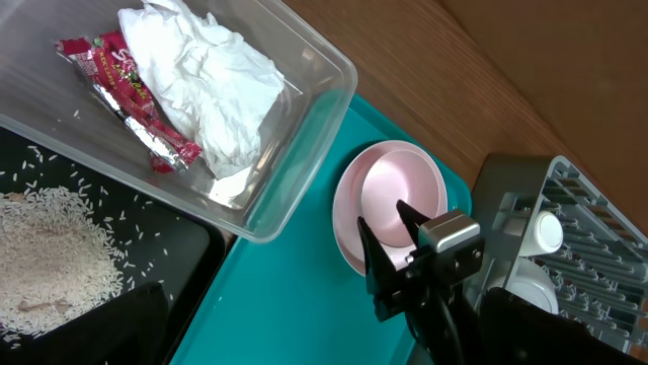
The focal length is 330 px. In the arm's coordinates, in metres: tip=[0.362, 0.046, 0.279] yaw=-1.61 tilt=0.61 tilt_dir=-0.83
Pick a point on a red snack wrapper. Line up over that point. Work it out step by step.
Red snack wrapper: pixel (102, 56)
Spot straight below the gripper: (212, 211)
Error right in the image ~ -0.085 m
Error up in the image ~ 0.131 m
Image right, in the arm's axes = (cos(yaw), sin(yaw)) = (cos(-1.61), sin(-1.61)) = (-0.039, -0.999)
Image up, in the arm's axes = (-sin(yaw), cos(yaw)) = (0.999, -0.039)
Move = error right * image right + error up * image up = -0.085 * (-0.039, -0.999) + 0.131 * (0.999, -0.039) = (0.134, 0.080) m
Goal = tip + move = (0.362, 0.046) + (0.134, 0.080) = (0.496, 0.126) m
Length of the move = sqrt(0.134**2 + 0.080**2) = 0.156 m
Lined up to begin with (within 0.02 m)? 0.156 >= 0.02, so no
